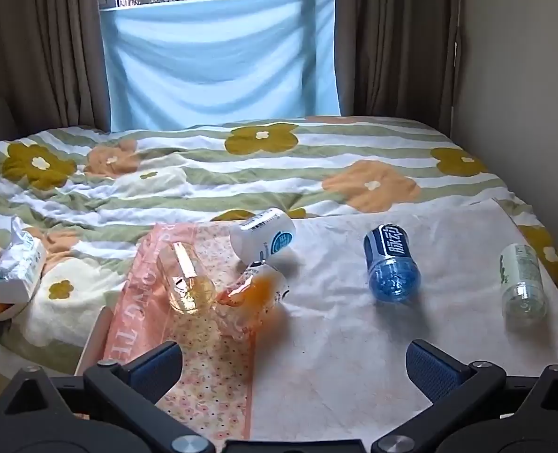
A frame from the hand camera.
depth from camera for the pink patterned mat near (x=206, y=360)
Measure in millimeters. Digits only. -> 364
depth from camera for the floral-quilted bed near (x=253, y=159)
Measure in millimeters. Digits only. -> 1134
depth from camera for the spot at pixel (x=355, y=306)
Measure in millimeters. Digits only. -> 416
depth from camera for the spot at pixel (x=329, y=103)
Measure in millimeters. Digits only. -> 1656
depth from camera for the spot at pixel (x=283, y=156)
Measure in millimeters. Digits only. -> 1132
